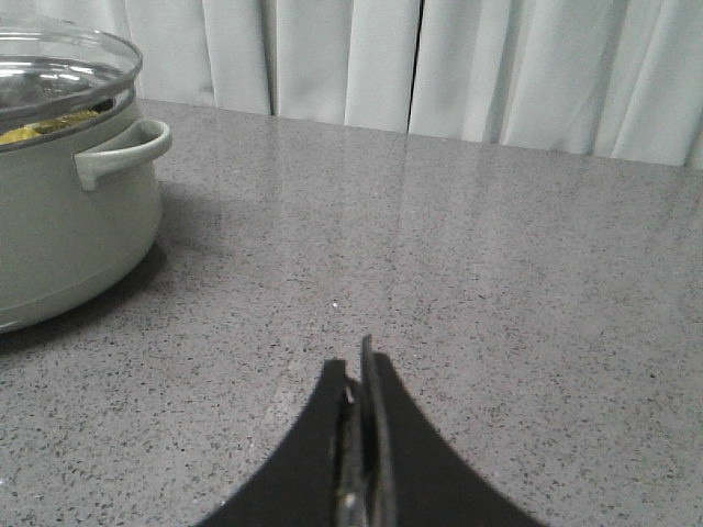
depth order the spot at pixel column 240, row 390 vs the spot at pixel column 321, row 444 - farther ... the spot at pixel column 240, row 390
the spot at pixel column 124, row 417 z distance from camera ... 0.315 m
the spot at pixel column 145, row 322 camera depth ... 0.387 m
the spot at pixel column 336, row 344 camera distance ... 0.378 m
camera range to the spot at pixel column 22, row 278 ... 0.334 m
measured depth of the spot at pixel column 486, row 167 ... 0.660 m
